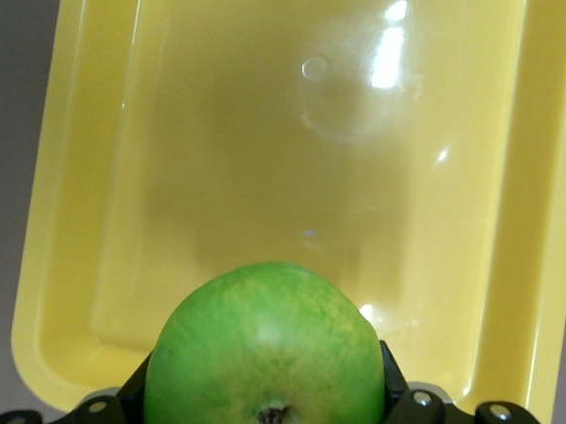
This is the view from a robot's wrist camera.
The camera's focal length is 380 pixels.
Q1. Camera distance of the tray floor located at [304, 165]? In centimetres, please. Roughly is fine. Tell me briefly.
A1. In camera coordinates, the tray floor located at [304, 165] has a depth of 21 cm.

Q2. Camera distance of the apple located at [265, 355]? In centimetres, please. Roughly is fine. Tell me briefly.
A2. In camera coordinates, the apple located at [265, 355] has a depth of 10 cm.

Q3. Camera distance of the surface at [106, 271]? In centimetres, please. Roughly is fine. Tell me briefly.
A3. In camera coordinates, the surface at [106, 271] has a depth of 22 cm.

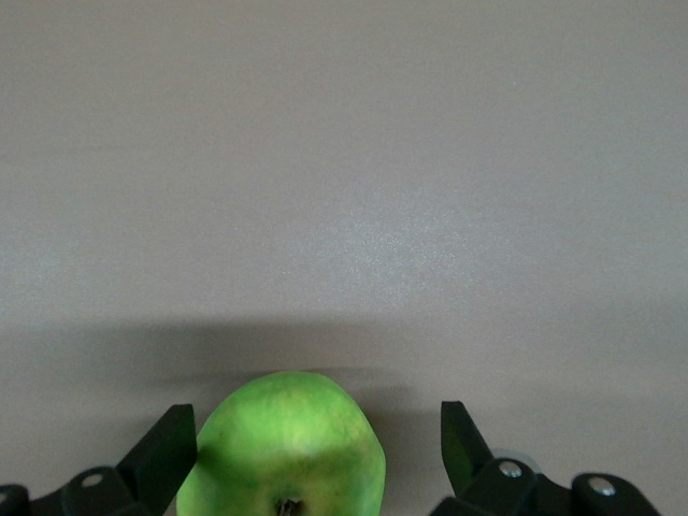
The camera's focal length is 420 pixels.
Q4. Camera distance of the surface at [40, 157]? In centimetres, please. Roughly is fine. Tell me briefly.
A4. In camera coordinates, the surface at [40, 157] has a depth of 21 cm.

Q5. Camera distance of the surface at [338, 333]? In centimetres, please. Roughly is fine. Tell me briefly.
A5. In camera coordinates, the surface at [338, 333] has a depth of 20 cm.

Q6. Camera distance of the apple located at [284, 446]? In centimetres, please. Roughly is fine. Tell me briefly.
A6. In camera coordinates, the apple located at [284, 446] has a depth of 14 cm.

